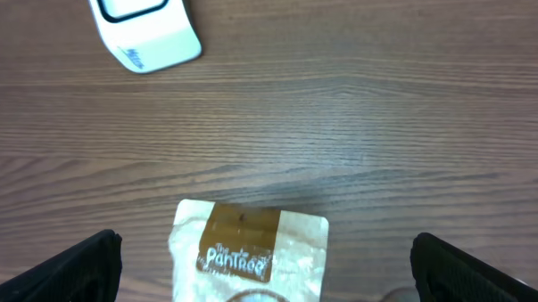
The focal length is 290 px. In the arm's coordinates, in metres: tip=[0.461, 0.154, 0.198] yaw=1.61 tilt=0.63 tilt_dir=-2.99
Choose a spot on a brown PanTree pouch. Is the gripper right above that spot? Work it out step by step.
Brown PanTree pouch: at (249, 251)
Going straight down, the gripper lands at: (289, 215)
Gap right in the image ≈ -0.035 m
Gap up in the image ≈ -0.032 m
Image right, in the arm's axes = (cos(yaw), sin(yaw)) = (cos(1.61), sin(1.61)) = (-0.039, 0.999)
Image up, in the arm's axes = (-sin(yaw), cos(yaw)) = (-0.999, -0.039)
Move = gap right × image right + gap up × image up = -0.035 × (-0.039, 0.999) + (-0.032) × (-0.999, -0.039) = (0.033, -0.034) m
New position = tip + move = (0.461, 0.154) + (0.033, -0.034) = (0.494, 0.120) m
Length of the move = √(0.033² + (-0.034)²) = 0.047 m
Lined up (within 0.02 m)? 0.047 ≥ 0.02, so no
